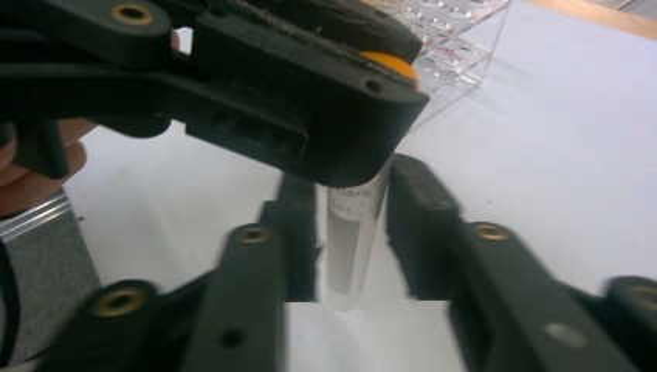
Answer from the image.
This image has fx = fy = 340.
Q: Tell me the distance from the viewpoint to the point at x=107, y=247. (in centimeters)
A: 20.7
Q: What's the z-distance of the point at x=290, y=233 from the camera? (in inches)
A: 3.0
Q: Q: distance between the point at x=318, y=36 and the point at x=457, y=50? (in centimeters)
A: 27.9
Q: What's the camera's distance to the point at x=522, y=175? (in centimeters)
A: 22.7
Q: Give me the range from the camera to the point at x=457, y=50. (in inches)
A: 12.3
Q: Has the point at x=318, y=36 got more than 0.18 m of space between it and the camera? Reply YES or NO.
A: NO
